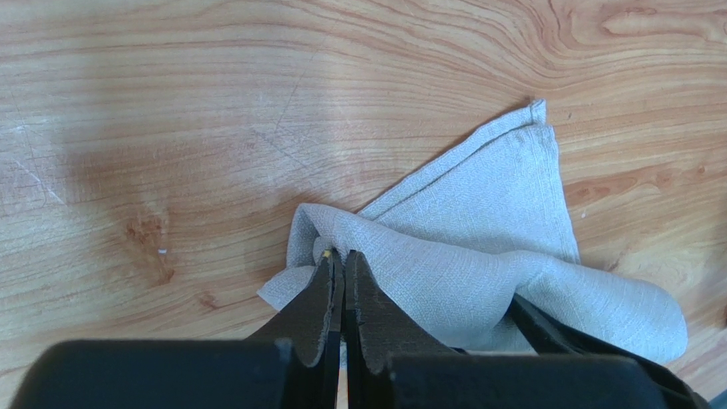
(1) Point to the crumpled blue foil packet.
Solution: Crumpled blue foil packet not found
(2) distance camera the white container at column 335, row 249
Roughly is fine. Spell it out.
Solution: No white container in this image
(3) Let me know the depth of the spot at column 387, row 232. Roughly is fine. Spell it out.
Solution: One hundred eighty-six millimetres
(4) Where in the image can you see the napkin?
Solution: column 486, row 223
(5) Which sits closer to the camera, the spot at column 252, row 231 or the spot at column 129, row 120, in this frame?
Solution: The spot at column 129, row 120
